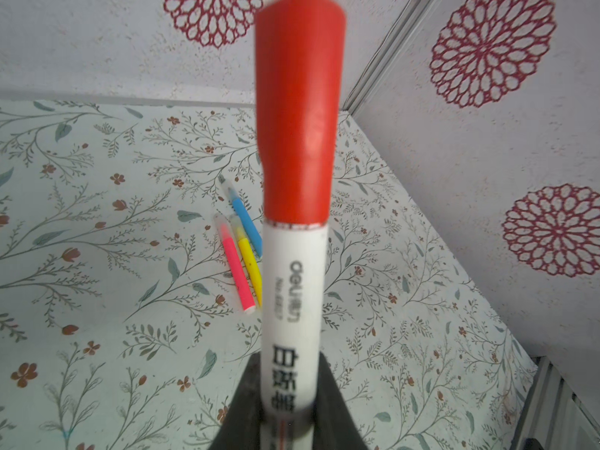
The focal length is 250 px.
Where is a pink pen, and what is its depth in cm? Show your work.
Location: (219, 219)
Opposite edges: (218, 212), (251, 312)
Apparent size = √((251 − 218)² + (312 − 212)²) = 105 px
Actual size ≈ 14.3 cm
Distance from the camera = focal length × actual size ÷ apparent size = 250 × 14.3 ÷ 105 = 34.0 cm
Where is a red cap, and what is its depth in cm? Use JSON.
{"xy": [299, 27], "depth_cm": 4.4}
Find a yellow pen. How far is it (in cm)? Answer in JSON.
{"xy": [241, 238], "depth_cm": 36.0}
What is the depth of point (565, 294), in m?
0.498
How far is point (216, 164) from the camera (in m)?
0.420
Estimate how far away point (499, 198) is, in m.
0.551
